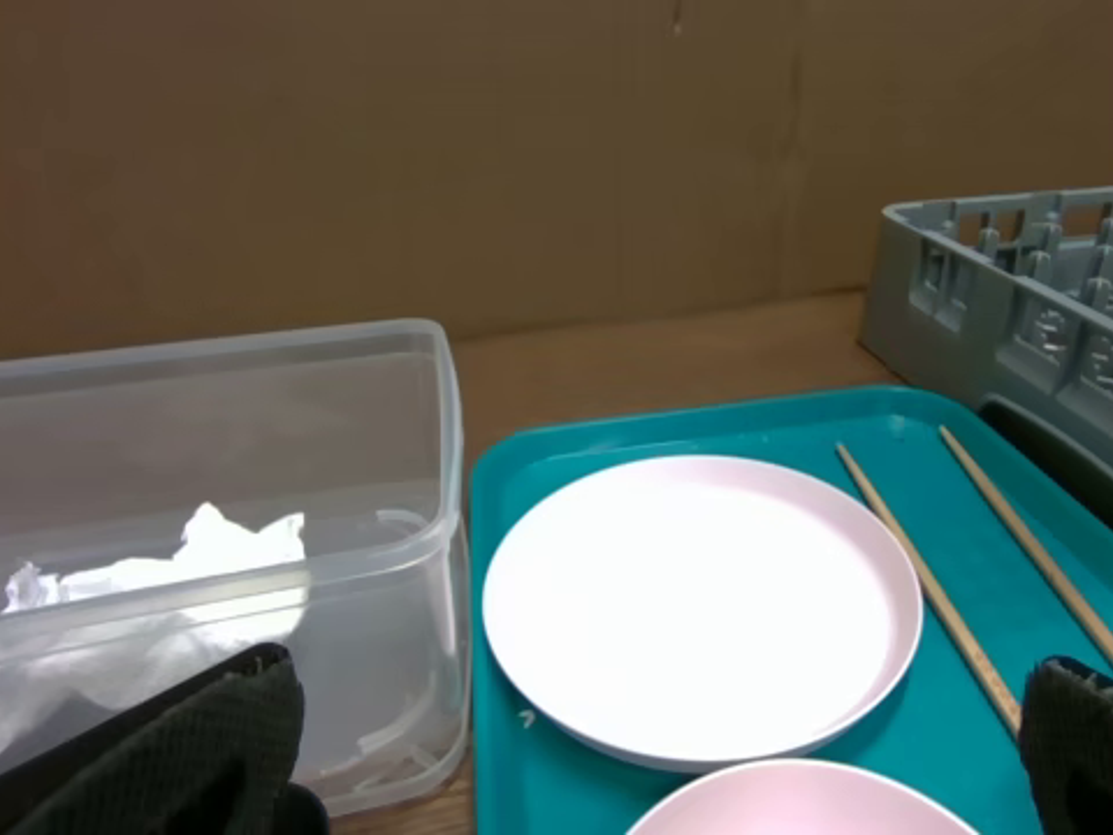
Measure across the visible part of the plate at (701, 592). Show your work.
Physical span ≈ 18.3 cm
Edge pixels: (492, 650), (913, 570)
Span in pixels = √((913 - 492)² + (650 - 570)²) = 429 px
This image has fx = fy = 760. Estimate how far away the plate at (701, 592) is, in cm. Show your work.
Depth = focal length × physical span / span in pixels = 760 × 18.3 / 429 = 32.4 cm
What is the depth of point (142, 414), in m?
0.346
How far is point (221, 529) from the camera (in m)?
0.316
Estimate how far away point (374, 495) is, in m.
0.396
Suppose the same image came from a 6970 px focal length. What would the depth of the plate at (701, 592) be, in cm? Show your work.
Depth = focal length × physical span / span in pixels = 6970 × 18.3 / 429 = 297.3 cm
